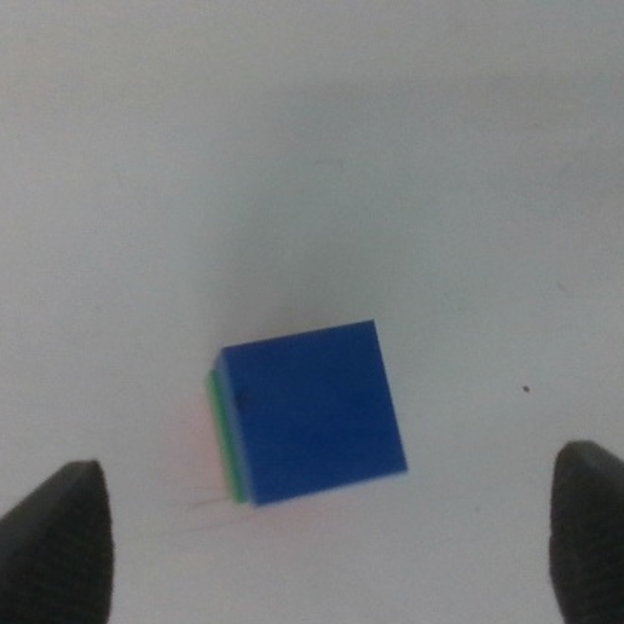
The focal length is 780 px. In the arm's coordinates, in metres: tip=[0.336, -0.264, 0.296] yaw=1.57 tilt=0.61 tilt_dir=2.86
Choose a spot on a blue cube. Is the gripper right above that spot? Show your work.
Blue cube: pixel (302, 399)
Where the gripper would land: (262, 490)
Gap right in the image ≈ 0.014 m
Gap up in the image ≈ 0.028 m
Image right, in the arm's axes = (cos(yaw), sin(yaw)) = (cos(1.57), sin(1.57)) = (0.001, 1.000)
Image up, in the arm's axes = (-sin(yaw), cos(yaw)) = (-1.000, 0.001)
Move = gap right × image right + gap up × image up = 0.014 × (0.001, 1.000) + 0.028 × (-1.000, 0.001) = (-0.028, 0.014) m
Goal = tip + move = (0.336, -0.264) + (-0.028, 0.014) = (0.308, -0.250) m
Distance to move = √((-0.028)² + 0.014²) = 0.031 m
Lined up (within 0.02 m)? 0.031 ≥ 0.02, so no
